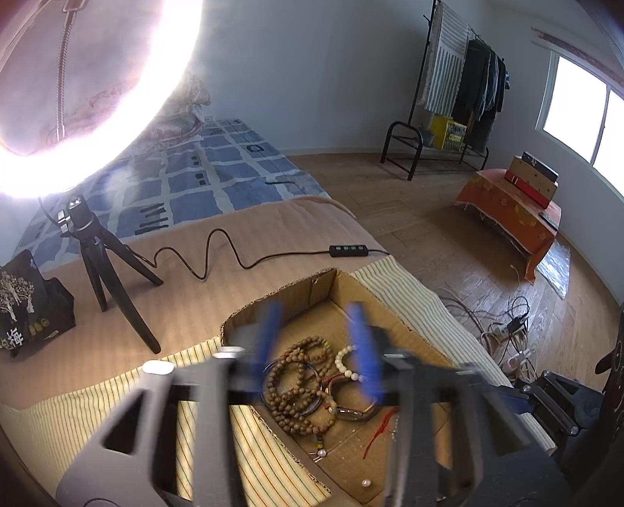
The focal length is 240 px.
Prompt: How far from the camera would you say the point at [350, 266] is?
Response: I'd say 40.4 cm.

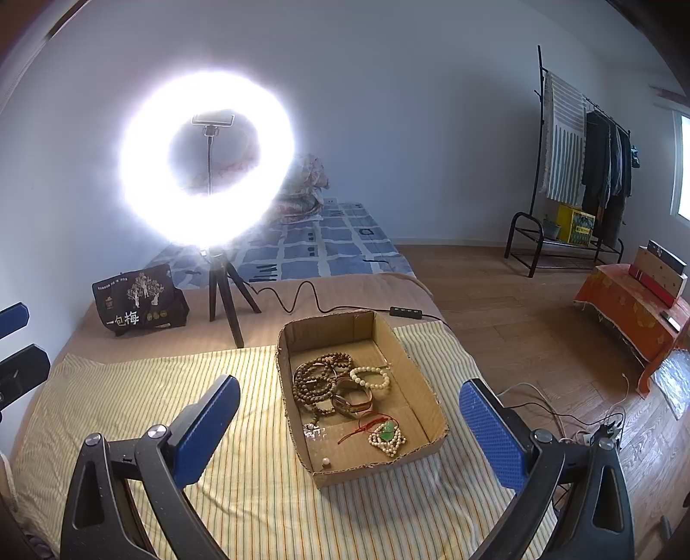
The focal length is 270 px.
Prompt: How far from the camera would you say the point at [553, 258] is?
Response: I'd say 178.4 cm.

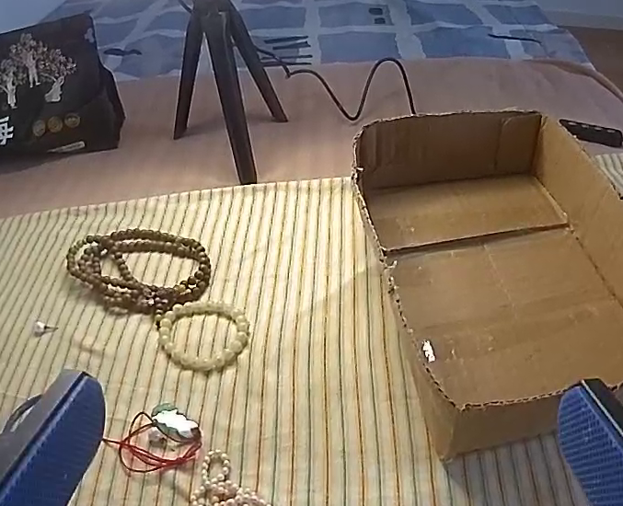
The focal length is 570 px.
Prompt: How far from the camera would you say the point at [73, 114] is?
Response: I'd say 53.2 cm.

